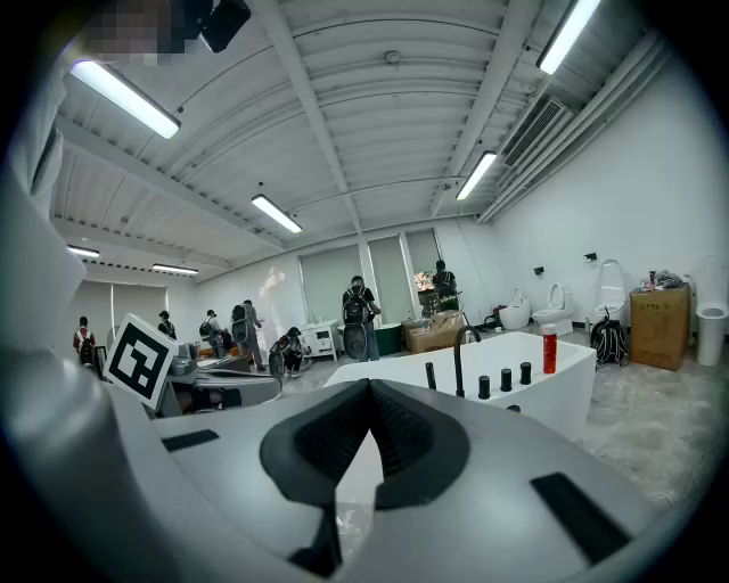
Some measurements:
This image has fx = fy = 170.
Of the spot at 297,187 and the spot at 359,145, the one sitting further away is the spot at 297,187.
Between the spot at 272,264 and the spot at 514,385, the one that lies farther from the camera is the spot at 272,264.
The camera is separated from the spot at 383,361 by 1.27 m.
